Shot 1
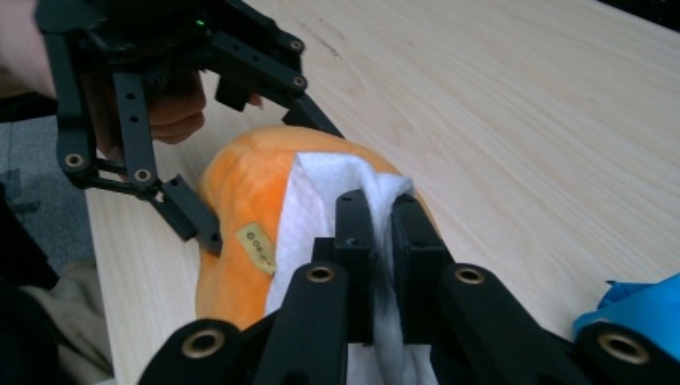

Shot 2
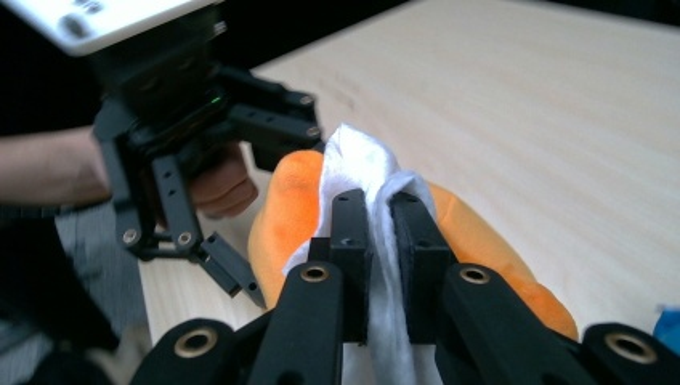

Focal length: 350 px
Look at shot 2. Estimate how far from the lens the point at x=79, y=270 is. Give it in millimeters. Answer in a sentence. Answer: The point at x=79, y=270 has a depth from the camera of 1245 millimeters.
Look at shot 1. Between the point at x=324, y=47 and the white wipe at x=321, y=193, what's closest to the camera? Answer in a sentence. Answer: Comparing how far the point at x=324, y=47 and the white wipe at x=321, y=193 are from the camera, the nearer is the white wipe at x=321, y=193.
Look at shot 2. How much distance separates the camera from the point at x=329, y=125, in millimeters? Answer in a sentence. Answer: The point at x=329, y=125 has a depth from the camera of 387 millimeters.
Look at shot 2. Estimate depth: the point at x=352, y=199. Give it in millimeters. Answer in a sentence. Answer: Seen from the camera, the point at x=352, y=199 lies at a depth of 94 millimeters.
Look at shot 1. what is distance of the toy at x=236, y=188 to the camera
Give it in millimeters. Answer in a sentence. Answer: The toy at x=236, y=188 sits 121 millimeters from the camera.
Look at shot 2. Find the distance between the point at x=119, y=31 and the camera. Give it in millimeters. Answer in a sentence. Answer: The point at x=119, y=31 lies at roughly 133 millimeters from the camera.
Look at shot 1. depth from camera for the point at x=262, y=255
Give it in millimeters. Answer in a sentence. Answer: The point at x=262, y=255 lies at roughly 104 millimeters from the camera.
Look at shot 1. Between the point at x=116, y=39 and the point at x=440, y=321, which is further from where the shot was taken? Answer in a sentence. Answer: Of the point at x=440, y=321 and the point at x=116, y=39, the one with the larger depth is the point at x=116, y=39.
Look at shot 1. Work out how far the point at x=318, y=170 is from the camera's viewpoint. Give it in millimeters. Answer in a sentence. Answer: The photo places the point at x=318, y=170 at a depth of 114 millimeters.
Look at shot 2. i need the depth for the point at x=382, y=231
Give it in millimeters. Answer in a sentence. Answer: The estimated depth of the point at x=382, y=231 from the camera is 91 millimeters.
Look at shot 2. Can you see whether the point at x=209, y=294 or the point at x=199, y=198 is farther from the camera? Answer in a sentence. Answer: Given the point at x=209, y=294 and the point at x=199, y=198, the farther one from the lens is the point at x=209, y=294.
